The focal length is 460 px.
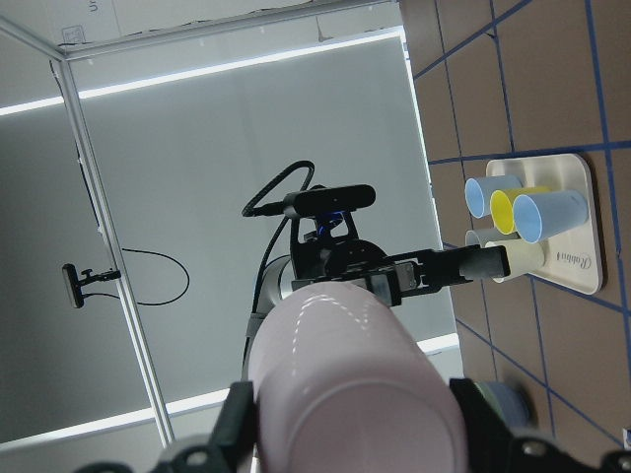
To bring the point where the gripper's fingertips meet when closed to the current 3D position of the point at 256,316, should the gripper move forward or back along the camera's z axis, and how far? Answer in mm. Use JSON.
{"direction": "forward", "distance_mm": 367}

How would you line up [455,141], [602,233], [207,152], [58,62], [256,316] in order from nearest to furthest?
[256,316], [602,233], [455,141], [58,62], [207,152]

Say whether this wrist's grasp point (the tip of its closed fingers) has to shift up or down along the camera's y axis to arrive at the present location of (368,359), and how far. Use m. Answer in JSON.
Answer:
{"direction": "up", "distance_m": 0.026}

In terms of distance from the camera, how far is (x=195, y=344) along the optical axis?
2252mm

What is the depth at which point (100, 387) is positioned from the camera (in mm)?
2269

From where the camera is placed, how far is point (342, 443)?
0.116 m

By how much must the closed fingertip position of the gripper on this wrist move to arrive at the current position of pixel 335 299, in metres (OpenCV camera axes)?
(-0.005, -0.034, 0.011)

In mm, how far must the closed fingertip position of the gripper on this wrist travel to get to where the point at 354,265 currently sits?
234

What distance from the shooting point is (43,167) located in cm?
207.9

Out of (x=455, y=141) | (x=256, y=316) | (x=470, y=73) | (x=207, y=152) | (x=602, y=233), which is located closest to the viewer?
(x=256, y=316)

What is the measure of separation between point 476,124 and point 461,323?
24.43 inches

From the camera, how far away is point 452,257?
40.1cm

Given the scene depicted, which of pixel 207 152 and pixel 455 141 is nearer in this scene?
pixel 455 141

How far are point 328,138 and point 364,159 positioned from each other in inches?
7.56

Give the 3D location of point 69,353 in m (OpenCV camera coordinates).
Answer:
(-1.210, 0.570, 2.231)

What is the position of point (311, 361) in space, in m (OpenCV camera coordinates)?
(-0.002, 0.033, 0.123)

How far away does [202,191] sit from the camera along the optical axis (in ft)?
7.004

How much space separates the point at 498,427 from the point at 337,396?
0.044 metres

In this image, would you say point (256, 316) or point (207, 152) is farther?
point (207, 152)

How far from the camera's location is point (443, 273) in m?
0.399

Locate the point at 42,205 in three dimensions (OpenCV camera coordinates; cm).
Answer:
(-126.6, -14.4, 210.9)

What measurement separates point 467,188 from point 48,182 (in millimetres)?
1941

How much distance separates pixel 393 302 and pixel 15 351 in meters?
2.480

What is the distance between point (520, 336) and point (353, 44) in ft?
5.076

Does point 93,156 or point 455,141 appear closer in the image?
point 455,141

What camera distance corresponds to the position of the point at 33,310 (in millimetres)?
2189

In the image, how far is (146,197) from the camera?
2.125 m
